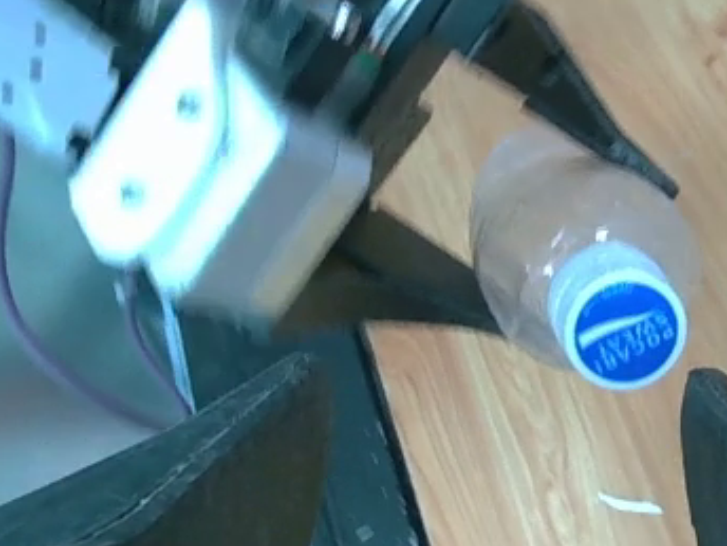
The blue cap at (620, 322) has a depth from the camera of 20 cm.
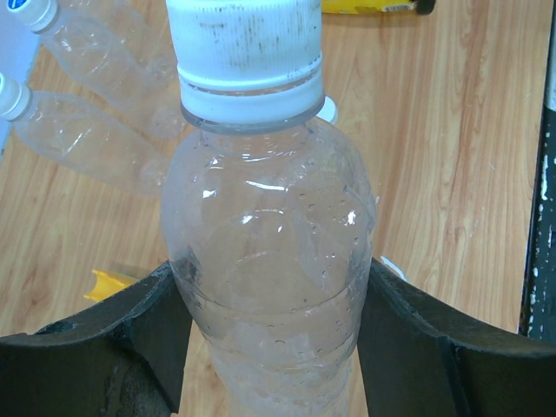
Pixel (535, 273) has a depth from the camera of 33 cm.
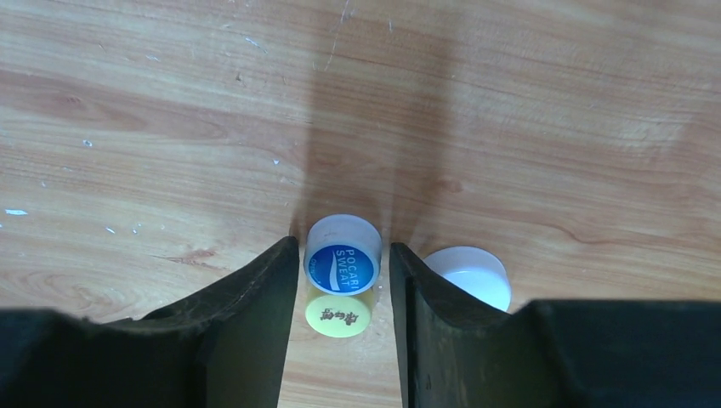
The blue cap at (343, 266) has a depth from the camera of 14 cm.
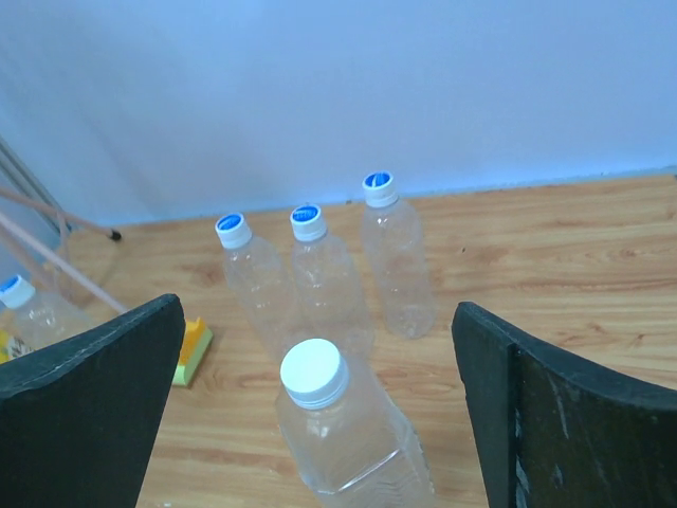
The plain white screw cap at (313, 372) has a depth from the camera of 27 cm.
